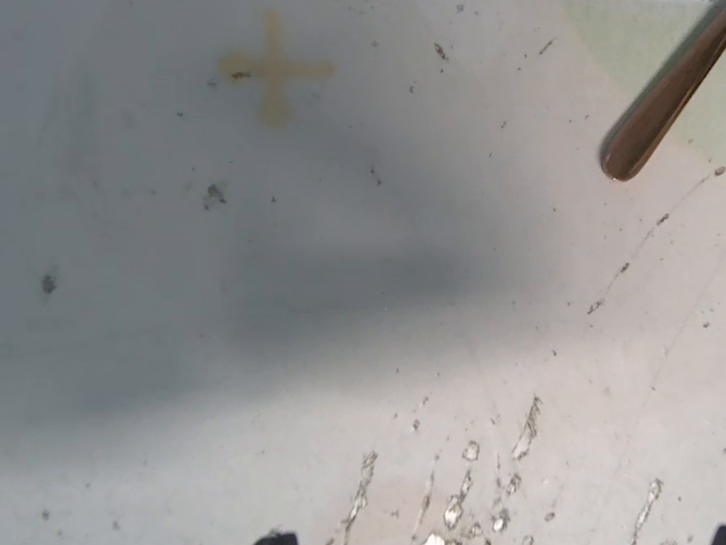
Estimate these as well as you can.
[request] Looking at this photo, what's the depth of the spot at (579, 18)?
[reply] around 12.7 centimetres
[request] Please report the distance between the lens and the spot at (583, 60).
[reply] around 12.9 centimetres
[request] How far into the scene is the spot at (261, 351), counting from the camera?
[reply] around 14.0 centimetres
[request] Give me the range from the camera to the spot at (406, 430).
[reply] around 14.4 centimetres
